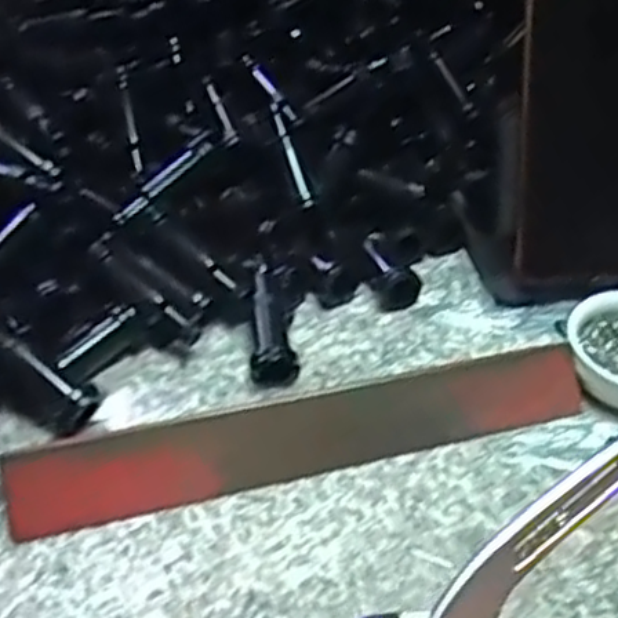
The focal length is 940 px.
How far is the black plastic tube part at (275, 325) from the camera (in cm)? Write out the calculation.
Edges: (270, 266), (269, 388)
Physical span ~ 6.0 cm
Apparent span = sqrt((270 - 269)**2 + (388 - 266)**2) = 122 px
Distance from the camera = focal length * physical span / apparent span = 940 * 6.0 / 122 = 46.2 cm
